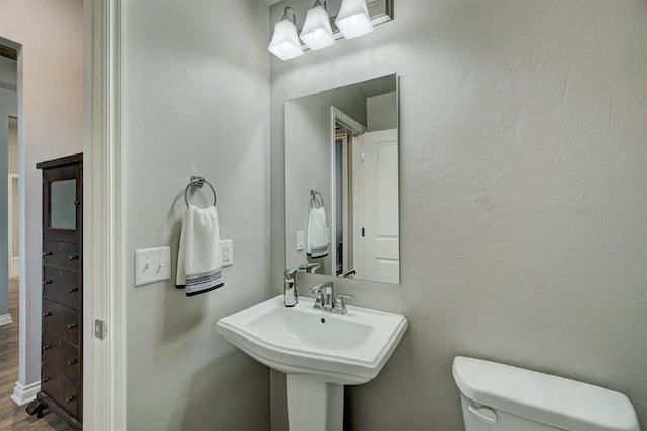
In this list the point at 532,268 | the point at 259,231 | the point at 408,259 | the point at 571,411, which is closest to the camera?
the point at 571,411

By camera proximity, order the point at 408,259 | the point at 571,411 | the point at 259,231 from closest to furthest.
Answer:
the point at 571,411 < the point at 408,259 < the point at 259,231

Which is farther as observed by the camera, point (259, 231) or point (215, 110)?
point (259, 231)

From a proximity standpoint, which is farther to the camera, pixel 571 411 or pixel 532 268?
pixel 532 268

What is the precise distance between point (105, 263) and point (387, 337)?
963 millimetres

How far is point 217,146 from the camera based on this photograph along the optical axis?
1.30m

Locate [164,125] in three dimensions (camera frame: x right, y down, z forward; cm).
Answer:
(-59, -33, 109)

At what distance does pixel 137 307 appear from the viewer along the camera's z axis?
1003mm

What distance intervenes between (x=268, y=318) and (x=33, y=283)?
186 cm

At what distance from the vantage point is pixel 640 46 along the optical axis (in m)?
0.89

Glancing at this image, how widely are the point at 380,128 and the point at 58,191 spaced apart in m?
1.71

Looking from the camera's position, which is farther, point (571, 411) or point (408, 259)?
point (408, 259)

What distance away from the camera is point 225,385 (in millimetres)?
1350

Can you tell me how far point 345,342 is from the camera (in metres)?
1.22

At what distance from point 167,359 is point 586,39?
1.81m

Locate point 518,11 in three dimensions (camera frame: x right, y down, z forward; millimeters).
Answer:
(684, -715, 1039)

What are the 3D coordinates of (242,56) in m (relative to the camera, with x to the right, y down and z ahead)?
(-0.39, -0.77, 1.43)

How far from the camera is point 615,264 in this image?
92 cm

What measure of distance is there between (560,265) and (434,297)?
43 centimetres

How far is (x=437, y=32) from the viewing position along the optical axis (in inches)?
46.0

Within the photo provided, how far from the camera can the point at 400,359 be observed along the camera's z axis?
1249 millimetres

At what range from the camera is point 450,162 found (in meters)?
1.14

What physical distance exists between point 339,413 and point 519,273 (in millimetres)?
863
